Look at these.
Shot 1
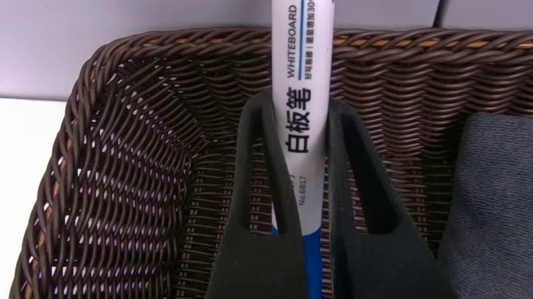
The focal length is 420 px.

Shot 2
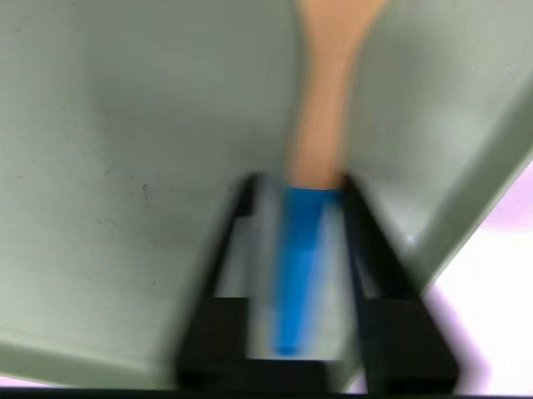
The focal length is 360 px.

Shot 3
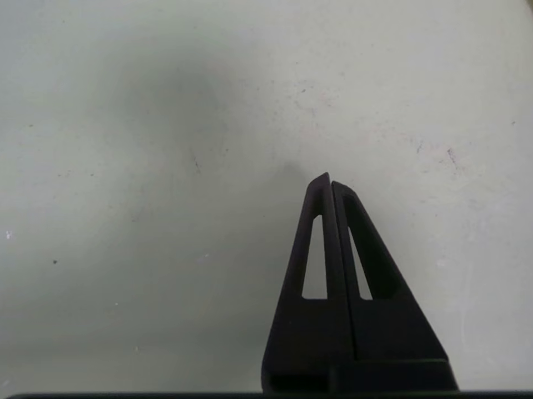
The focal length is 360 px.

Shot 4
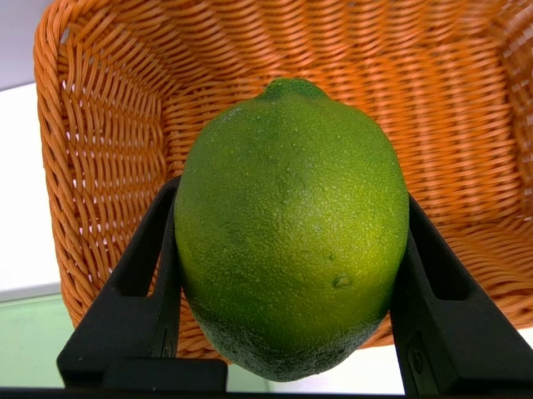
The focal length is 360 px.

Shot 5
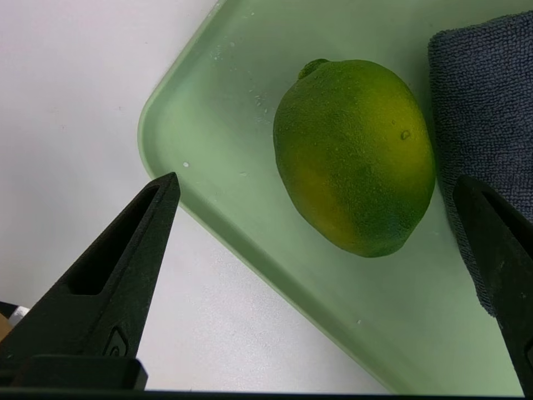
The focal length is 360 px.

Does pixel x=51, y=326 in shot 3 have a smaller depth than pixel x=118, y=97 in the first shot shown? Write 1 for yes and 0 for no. 1
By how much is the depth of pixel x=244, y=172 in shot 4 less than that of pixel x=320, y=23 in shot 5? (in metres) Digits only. 0.092
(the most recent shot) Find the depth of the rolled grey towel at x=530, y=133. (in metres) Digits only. 0.128
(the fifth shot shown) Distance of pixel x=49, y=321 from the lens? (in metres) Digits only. 0.069
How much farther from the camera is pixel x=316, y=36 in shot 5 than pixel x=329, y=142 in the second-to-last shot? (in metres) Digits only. 0.093
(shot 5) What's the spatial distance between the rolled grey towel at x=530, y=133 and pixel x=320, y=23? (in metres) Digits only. 0.105
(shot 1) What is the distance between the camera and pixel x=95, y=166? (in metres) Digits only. 0.218
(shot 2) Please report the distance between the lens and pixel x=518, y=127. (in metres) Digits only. 0.109
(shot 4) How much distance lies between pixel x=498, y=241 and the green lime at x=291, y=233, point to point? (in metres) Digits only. 0.190
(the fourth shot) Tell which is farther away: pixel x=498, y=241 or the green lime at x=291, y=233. pixel x=498, y=241
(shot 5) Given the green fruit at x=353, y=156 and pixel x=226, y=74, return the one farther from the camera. pixel x=226, y=74
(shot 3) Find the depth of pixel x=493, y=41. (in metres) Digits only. 0.148
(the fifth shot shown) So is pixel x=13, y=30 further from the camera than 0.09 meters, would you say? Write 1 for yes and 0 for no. 1
